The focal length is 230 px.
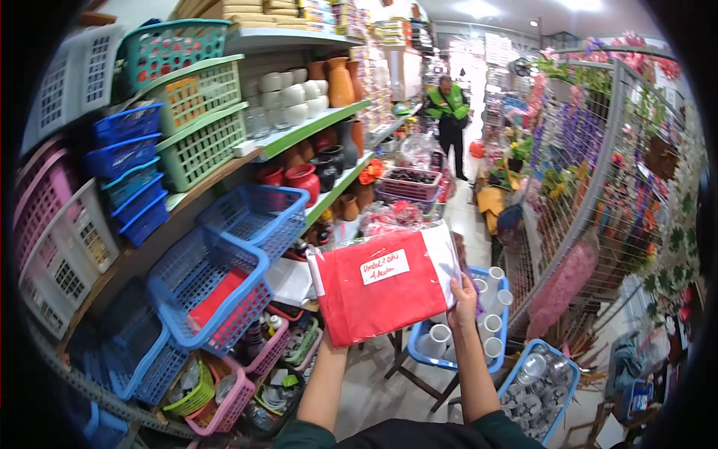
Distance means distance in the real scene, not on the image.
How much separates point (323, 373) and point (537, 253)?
4.132 feet

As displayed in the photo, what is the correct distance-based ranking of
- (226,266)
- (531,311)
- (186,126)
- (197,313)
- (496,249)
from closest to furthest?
(186,126) < (197,313) < (226,266) < (531,311) < (496,249)

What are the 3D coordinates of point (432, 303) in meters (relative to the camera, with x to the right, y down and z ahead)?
(0.132, 0.156, 0.411)

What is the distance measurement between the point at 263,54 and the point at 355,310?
1.318 m

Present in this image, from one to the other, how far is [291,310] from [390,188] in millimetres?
1098

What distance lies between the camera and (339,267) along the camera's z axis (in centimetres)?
40.8

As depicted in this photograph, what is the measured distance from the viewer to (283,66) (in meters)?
0.996

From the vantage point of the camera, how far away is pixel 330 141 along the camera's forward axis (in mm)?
1147

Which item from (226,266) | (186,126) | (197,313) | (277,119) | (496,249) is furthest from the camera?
(496,249)

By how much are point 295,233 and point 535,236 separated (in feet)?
4.504

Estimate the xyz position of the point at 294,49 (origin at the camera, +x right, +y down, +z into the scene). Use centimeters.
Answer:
(-41.3, -101.7, 101.9)

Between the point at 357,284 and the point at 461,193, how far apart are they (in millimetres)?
2568

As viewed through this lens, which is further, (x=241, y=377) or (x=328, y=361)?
(x=241, y=377)

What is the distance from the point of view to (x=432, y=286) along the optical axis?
0.425 metres

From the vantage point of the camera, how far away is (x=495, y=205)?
2.078 m

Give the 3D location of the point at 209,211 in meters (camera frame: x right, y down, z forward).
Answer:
(-0.644, -0.045, 0.797)

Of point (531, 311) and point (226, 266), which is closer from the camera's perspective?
point (226, 266)

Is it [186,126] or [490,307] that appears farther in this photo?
[490,307]

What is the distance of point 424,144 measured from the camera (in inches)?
84.82

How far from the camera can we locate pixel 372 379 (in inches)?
50.02

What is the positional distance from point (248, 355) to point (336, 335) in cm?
58.3

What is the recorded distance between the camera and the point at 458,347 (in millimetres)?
388

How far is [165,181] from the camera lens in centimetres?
35.4
